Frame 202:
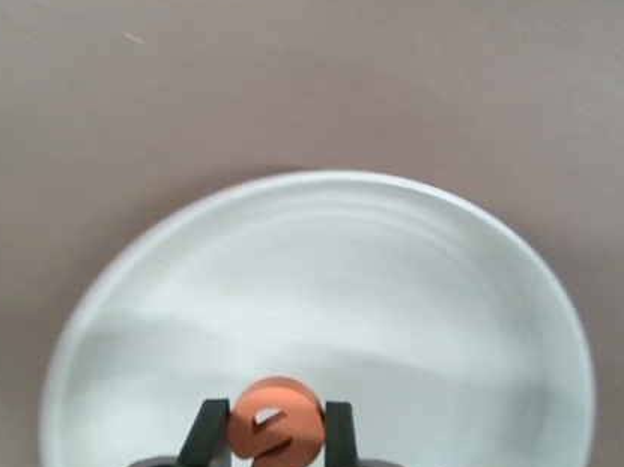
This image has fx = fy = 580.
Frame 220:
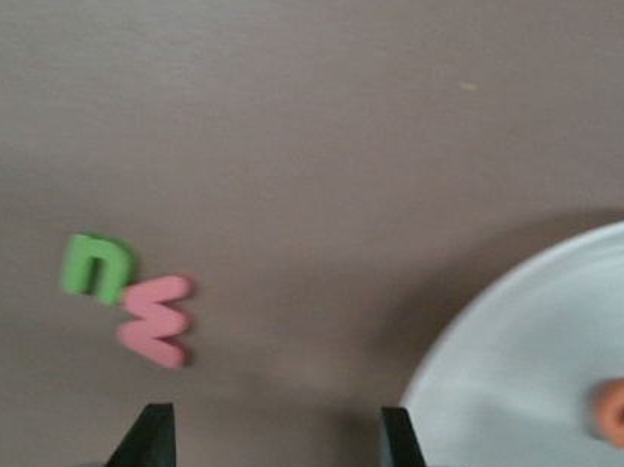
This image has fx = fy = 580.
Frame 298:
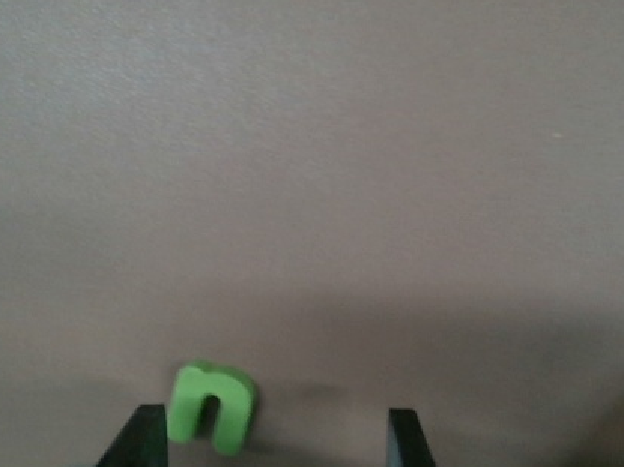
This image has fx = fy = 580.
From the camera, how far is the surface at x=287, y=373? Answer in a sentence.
Relative to the camera, the surface at x=287, y=373 sits at a depth of 18.1 cm.
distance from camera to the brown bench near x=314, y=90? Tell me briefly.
The depth of the brown bench near x=314, y=90 is 17.6 cm.
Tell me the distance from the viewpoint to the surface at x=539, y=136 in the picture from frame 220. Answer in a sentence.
The surface at x=539, y=136 in the picture from frame 220 has a depth from the camera of 20.6 cm.
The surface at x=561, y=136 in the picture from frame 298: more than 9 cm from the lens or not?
Yes
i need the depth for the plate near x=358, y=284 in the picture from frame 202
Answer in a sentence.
The range from the camera to the plate near x=358, y=284 in the picture from frame 202 is 21.8 cm.
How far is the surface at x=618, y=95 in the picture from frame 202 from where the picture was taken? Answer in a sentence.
Relative to the camera, the surface at x=618, y=95 in the picture from frame 202 sits at a depth of 21.7 cm.
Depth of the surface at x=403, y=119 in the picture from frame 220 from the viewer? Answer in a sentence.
Relative to the camera, the surface at x=403, y=119 in the picture from frame 220 sits at a depth of 21.0 cm.
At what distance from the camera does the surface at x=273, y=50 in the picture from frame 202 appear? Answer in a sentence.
Along the camera's viewing axis, the surface at x=273, y=50 in the picture from frame 202 is 20.4 cm out.
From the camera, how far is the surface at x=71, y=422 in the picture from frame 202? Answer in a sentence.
The camera's distance to the surface at x=71, y=422 in the picture from frame 202 comes out to 20.6 cm.
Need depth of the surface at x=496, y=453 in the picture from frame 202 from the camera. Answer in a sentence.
The surface at x=496, y=453 in the picture from frame 202 appears at a camera distance of 23.6 cm.
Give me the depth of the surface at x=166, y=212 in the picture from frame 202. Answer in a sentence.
Seen from the camera, the surface at x=166, y=212 in the picture from frame 202 lies at a depth of 21.3 cm.
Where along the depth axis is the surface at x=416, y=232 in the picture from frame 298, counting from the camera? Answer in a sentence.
The camera is separated from the surface at x=416, y=232 in the picture from frame 298 by 17.7 cm.
